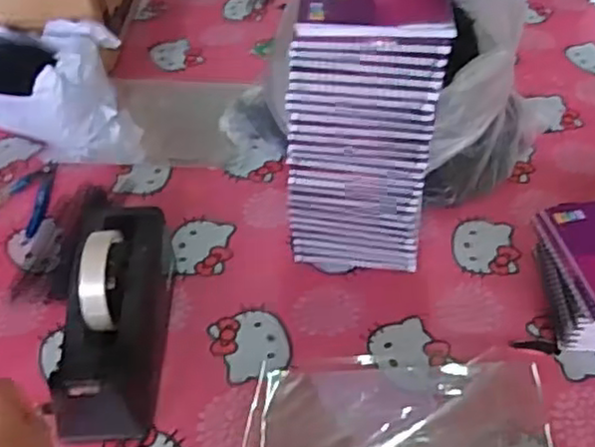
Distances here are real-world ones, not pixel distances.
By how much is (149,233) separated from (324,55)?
24.3cm

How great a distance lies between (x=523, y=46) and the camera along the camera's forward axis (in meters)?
1.03

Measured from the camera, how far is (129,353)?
0.62 meters

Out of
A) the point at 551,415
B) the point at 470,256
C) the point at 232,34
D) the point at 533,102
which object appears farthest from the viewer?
the point at 232,34

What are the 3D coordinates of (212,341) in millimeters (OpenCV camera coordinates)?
(-83, 116, 688)

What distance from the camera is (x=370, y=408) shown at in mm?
634

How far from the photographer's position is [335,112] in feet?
1.99

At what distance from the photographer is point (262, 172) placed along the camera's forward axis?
85.4 cm

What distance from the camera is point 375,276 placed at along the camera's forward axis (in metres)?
0.74

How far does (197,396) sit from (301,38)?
1.111 ft

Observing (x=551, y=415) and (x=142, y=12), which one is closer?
(x=551, y=415)

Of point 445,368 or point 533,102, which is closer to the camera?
point 445,368

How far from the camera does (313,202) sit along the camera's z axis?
685 millimetres

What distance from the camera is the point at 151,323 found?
63.9cm

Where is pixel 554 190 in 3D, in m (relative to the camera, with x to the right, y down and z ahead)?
(0.315, -0.041, 0.808)

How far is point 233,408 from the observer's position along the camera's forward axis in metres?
0.63

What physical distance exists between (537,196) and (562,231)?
6.72 inches

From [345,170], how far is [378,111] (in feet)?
0.26

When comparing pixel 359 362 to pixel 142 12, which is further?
pixel 142 12

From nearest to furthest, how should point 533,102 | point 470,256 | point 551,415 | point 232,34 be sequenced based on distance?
1. point 551,415
2. point 470,256
3. point 533,102
4. point 232,34

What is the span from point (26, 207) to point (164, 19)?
17.92 inches

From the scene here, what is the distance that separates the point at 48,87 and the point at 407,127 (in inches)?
17.98

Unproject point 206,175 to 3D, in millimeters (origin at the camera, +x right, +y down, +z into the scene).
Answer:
(-113, -61, 857)
